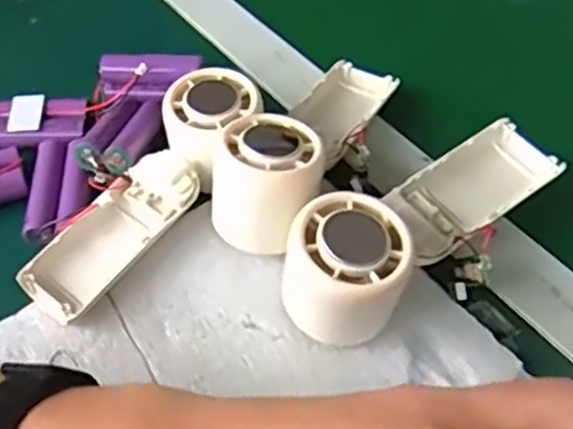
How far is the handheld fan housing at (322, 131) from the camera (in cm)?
43.0
